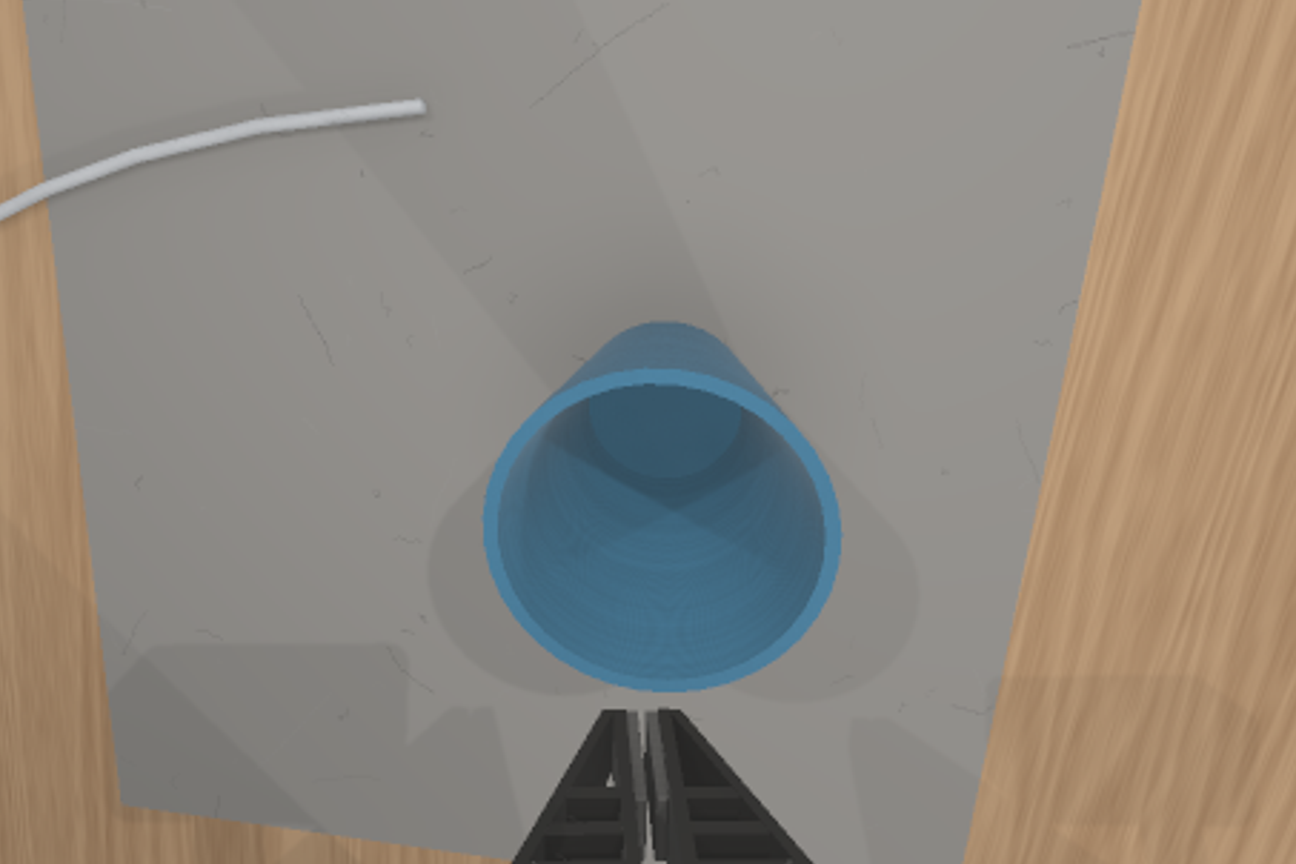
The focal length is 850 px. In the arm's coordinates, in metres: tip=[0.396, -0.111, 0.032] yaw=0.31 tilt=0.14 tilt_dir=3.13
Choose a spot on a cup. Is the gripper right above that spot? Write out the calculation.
Cup: pixel (662, 519)
Spot straight below the gripper: (661, 421)
Error right in the image ≈ 0.001 m
Error up in the image ≈ -0.020 m
Image right, in the arm's axes = (cos(yaw), sin(yaw)) = (cos(0.31), sin(0.31)) = (0.952, 0.305)
Image up, in the arm's axes = (-sin(yaw), cos(yaw)) = (-0.305, 0.952)
Move = error right * image right + error up * image up = 0.001 * (0.952, 0.305) + (-0.020) * (-0.305, 0.952) = (0.007, -0.019) m
Goal = tip + move = (0.396, -0.111) + (0.007, -0.019) = (0.403, -0.130) m
Distance to move = sqrt(0.007^2 + (-0.019)^2) = 0.02025 m
Lined up (within 0.02 m)? 0.02025 >= 0.02, so no
